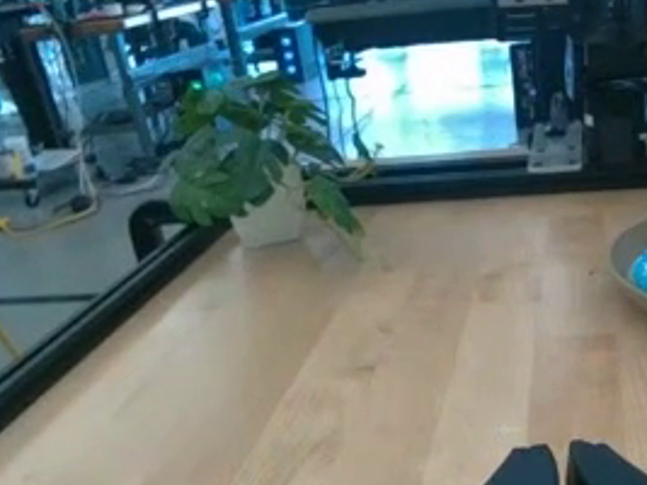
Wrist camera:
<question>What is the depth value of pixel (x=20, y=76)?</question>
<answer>12.3 feet</answer>
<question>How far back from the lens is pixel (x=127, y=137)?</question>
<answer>12.7 feet</answer>
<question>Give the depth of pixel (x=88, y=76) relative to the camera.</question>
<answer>12.7 feet</answer>
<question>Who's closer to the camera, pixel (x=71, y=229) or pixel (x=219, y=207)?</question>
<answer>Pixel (x=219, y=207)</answer>
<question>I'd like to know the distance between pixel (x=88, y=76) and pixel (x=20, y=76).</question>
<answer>0.9 feet</answer>
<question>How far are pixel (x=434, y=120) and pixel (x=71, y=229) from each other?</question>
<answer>4.9 feet</answer>
